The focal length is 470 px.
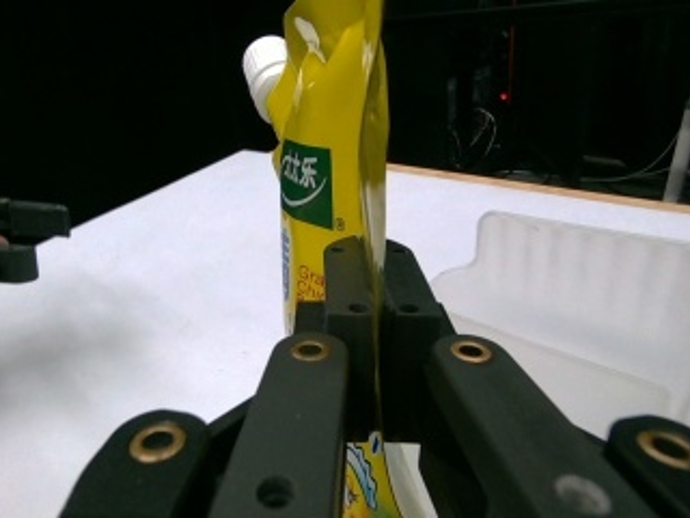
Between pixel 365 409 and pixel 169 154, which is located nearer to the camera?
pixel 365 409

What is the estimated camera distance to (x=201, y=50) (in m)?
1.295

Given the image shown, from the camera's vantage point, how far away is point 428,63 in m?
1.512

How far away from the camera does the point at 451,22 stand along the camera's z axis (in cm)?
113.1

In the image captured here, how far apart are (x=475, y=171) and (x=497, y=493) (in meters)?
1.929

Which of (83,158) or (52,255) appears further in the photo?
(83,158)

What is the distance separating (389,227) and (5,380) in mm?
357

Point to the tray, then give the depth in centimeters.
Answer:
(611, 292), 24.6 centimeters

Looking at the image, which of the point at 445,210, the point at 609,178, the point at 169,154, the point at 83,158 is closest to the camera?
the point at 445,210

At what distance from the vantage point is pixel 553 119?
170.4cm

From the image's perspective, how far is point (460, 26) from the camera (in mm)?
1134

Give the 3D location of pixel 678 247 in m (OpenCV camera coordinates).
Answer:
(0.152, -0.005, 0.221)

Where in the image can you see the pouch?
(330, 171)

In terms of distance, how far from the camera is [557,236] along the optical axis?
0.255 metres

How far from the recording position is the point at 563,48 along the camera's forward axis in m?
1.570

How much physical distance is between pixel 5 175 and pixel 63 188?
0.122m

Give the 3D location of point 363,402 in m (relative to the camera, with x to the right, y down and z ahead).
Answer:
(0.003, 0.025, 0.082)

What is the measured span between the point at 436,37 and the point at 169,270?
1320 mm

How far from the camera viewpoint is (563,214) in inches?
17.28
